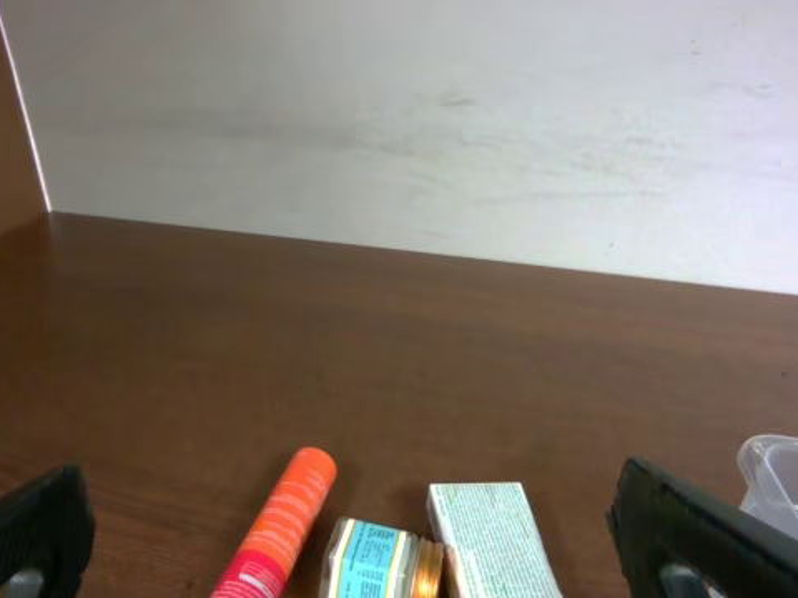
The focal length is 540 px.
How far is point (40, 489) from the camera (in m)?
0.08
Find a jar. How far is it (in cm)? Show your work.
Location: (383, 563)
Edge pixels: (325, 558), (443, 558)
Span in the image = 443 - 325 = 118 px
Actual span ≈ 5.4 cm
Distance = focal length × actual span / span in the image = 540 × 5.4 / 118 = 24.7 cm
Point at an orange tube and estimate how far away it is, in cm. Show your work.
Location: (265, 558)
Edge pixels: (258, 518), (301, 544)
Span in the image = √((301 - 258)² + (544 - 518)²) = 50 px
Actual span ≈ 2.4 cm
Distance = focal length × actual span / span in the image = 540 × 2.4 / 50 = 25.9 cm
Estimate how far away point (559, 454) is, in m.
0.35
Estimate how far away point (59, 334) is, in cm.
46.2
